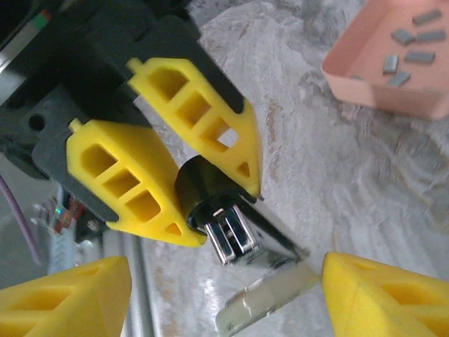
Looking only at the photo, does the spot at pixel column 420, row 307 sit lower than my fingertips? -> Yes.
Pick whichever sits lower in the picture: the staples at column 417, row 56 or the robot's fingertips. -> In the picture, the robot's fingertips appear lower than the staples at column 417, row 56.
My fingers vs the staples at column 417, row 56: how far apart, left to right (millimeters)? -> Approximately 208mm to the right.
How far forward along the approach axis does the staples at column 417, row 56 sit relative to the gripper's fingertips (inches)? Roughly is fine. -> About 10in along the axis.
